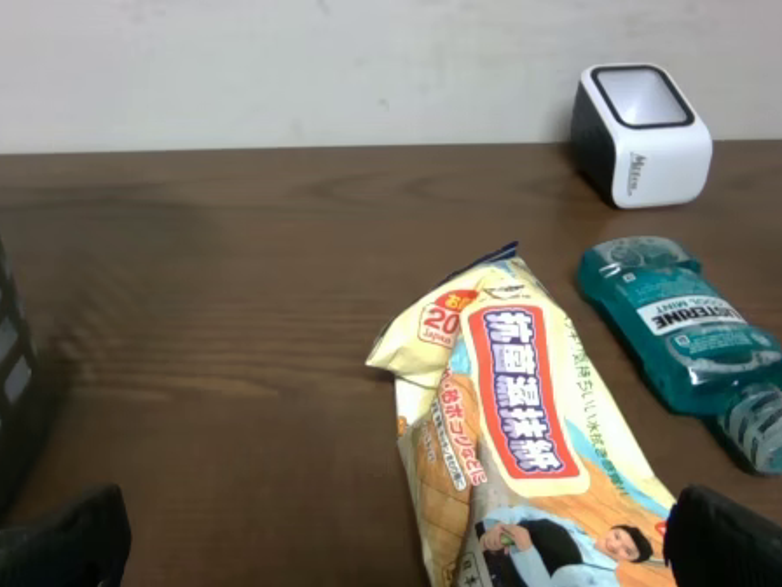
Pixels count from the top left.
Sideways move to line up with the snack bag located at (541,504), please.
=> Right: 5.7 centimeters
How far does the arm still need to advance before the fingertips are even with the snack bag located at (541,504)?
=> Approx. 9.1 centimeters
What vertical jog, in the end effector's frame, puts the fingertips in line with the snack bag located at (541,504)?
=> Down: 8.6 centimeters
